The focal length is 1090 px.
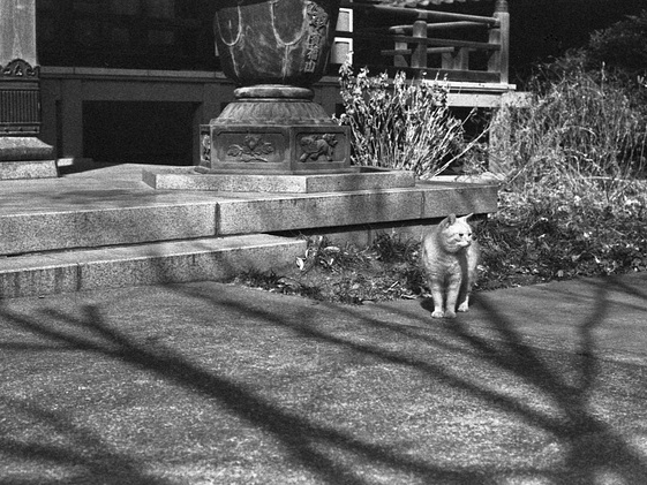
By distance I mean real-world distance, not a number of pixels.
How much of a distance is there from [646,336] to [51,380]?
2851 millimetres

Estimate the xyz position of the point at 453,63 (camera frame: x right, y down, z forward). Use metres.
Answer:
(1.95, -2.68, 16.38)

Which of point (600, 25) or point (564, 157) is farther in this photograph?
point (600, 25)

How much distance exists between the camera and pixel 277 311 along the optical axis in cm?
572

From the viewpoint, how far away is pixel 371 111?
12.1 metres

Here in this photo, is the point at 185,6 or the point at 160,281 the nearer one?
the point at 160,281

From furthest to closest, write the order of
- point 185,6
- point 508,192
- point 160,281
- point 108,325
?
point 185,6
point 508,192
point 160,281
point 108,325

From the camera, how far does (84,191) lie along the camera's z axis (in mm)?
8069

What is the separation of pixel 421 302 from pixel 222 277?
1.26m

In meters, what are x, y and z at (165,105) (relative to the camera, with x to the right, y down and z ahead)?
(-2.31, -2.00, 15.98)

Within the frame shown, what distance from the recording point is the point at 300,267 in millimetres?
7176

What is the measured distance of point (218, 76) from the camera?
14091mm

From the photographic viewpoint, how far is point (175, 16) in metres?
15.1

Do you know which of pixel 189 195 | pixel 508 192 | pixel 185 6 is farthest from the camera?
pixel 185 6

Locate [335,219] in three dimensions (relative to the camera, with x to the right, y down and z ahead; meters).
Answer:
(0.08, -0.17, 7.82)

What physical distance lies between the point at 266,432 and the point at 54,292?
2.75m

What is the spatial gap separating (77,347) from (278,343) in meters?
0.88

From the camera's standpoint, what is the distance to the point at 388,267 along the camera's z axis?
7616mm

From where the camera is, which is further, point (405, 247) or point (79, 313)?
point (405, 247)

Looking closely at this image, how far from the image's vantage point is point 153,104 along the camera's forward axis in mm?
15970

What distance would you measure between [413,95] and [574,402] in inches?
299

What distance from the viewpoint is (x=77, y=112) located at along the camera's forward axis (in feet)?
42.6

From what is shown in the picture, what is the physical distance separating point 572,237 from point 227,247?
10.9 feet
